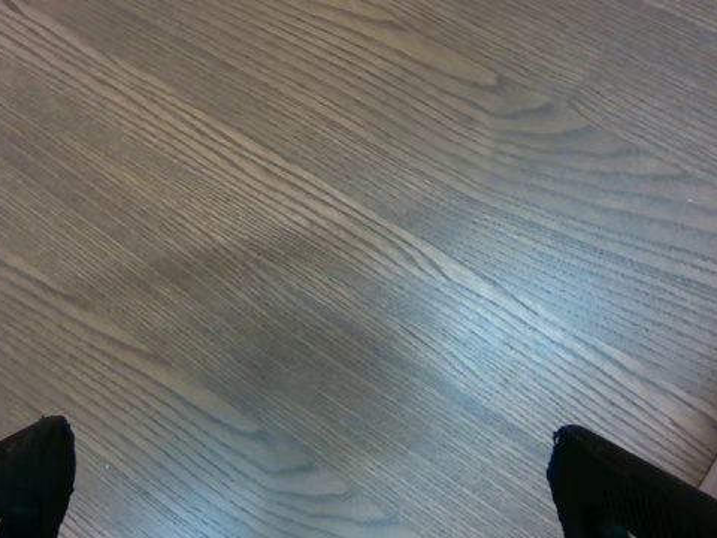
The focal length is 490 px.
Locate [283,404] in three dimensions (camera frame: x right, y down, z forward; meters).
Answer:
(-0.050, 0.090, 0.319)

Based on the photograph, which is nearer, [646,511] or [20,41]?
[646,511]

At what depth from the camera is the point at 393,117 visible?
334 mm

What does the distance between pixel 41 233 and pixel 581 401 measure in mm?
387

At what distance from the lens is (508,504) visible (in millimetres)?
309

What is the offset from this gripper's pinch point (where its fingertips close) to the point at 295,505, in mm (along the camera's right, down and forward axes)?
(-33, 121, 218)

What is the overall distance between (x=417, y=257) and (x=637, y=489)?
253mm

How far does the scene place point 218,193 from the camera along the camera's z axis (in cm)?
33.3

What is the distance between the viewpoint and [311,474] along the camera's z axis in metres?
0.31

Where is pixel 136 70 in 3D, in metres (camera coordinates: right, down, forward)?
(-0.163, -0.146, 0.344)

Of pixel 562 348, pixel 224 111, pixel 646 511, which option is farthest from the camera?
pixel 224 111

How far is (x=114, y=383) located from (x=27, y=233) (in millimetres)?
129

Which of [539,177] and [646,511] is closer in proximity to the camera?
[646,511]

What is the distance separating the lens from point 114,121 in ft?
1.12

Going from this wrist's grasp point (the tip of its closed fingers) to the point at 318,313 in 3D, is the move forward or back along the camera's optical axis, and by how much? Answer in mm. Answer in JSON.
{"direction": "forward", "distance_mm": 229}

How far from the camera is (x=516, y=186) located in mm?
327

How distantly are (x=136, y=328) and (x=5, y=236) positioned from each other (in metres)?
0.12

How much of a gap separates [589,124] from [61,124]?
37.1 cm

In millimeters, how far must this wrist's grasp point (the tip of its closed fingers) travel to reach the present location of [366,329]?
227

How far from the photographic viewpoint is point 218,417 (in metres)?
0.32

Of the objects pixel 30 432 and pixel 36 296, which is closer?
pixel 30 432

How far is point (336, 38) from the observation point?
34.0cm

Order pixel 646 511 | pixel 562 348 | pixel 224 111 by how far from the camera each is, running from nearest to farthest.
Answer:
pixel 646 511 → pixel 562 348 → pixel 224 111

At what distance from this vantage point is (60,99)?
344 mm

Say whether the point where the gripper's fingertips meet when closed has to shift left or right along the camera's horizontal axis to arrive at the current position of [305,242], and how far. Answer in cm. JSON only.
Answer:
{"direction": "left", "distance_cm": 2.7}

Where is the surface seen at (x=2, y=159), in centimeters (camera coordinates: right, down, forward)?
(-26.8, -8.3, 34.2)

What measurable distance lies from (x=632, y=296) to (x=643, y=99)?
5.06 inches
